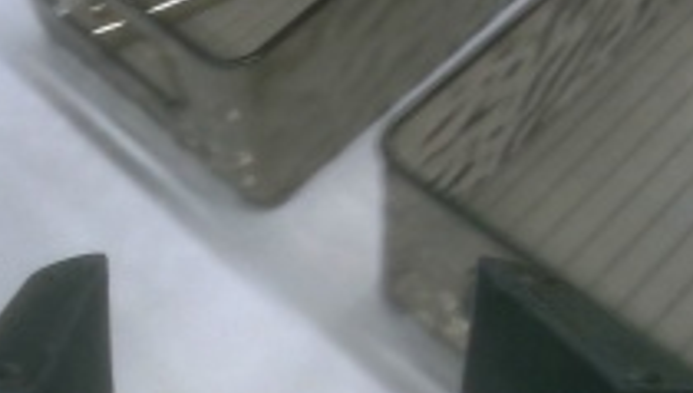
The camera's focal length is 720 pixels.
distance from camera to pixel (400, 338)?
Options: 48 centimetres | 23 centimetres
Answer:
23 centimetres
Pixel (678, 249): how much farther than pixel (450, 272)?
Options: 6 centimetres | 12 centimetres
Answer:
6 centimetres
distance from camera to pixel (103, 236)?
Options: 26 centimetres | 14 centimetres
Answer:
26 centimetres
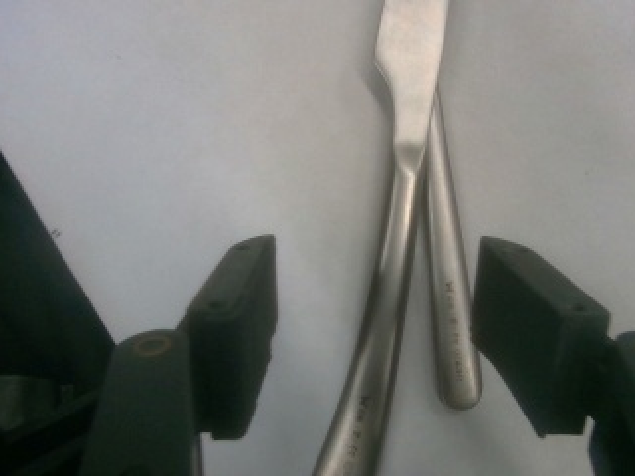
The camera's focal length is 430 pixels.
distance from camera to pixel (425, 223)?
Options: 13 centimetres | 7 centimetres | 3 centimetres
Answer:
13 centimetres
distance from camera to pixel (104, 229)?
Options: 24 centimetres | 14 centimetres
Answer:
14 centimetres
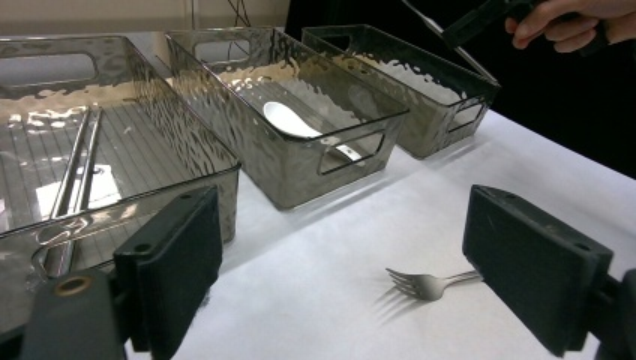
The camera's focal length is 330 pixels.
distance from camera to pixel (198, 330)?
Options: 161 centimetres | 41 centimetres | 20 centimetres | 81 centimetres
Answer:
20 centimetres
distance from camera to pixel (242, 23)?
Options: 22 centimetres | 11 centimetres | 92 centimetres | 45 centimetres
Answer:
92 centimetres
